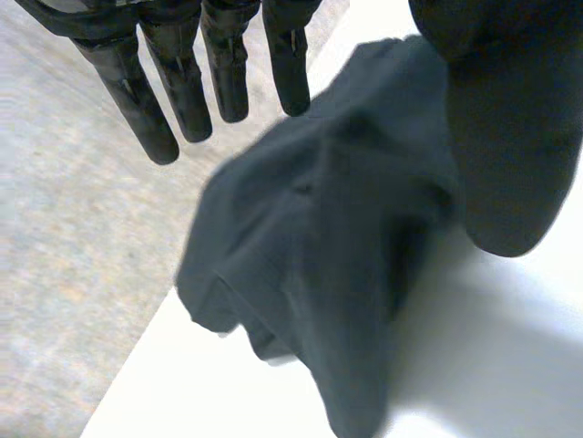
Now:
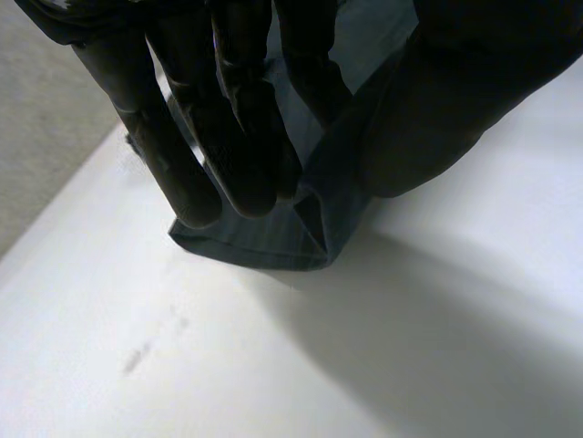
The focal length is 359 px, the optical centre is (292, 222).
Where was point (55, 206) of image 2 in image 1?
[146, 343]
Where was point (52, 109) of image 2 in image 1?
[138, 246]
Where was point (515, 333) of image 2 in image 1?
out of view
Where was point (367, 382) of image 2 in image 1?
out of view
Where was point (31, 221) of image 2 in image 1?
[125, 360]
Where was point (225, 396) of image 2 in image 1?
out of view
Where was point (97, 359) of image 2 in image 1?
out of view
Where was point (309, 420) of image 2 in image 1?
out of view
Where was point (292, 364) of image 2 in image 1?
out of view
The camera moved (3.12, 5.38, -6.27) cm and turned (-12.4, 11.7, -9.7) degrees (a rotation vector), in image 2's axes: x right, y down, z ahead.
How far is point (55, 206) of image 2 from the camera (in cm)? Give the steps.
Same point in image 1: (146, 343)
Lens distortion: small
Corrected for the turn = (146, 343) rotated by (12.4, -11.7, 9.7) degrees = (47, 236)
Parallax in y = 236 − 206 = 30 px
Pixels from centre = 236 − 222 = 14 px
Depth = (focal length × move down − pixels from centre × move ahead) / parallax = (359 × 5.38 − 14 × (-6.27)) / 30 = (1931.42 − (-87.78)) / 30 = 2019.2 / 30 = 67.3 cm
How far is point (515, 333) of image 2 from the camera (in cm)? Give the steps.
Same point in image 1: out of view, so can't triangulate
Depth ≈ 18.3 cm
